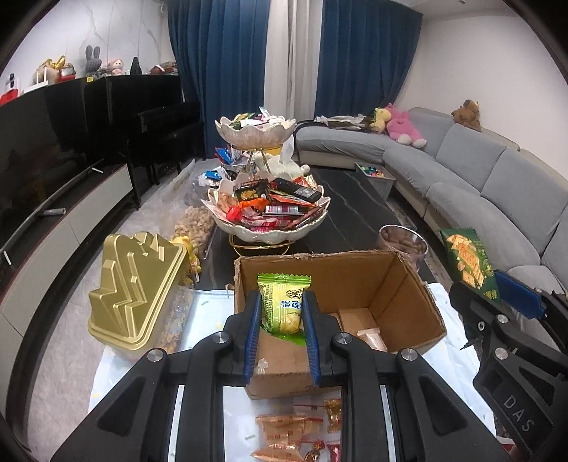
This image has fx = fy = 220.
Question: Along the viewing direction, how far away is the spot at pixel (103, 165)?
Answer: 115.5 centimeters.

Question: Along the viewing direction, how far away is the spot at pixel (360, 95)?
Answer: 200.8 centimeters.

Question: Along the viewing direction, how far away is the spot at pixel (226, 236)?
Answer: 55.0 centimeters.

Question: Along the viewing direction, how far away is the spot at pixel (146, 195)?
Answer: 161.1 centimeters.

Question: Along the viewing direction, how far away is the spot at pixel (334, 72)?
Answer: 183.9 centimeters.

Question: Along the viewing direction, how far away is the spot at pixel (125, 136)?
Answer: 112.1 centimeters.

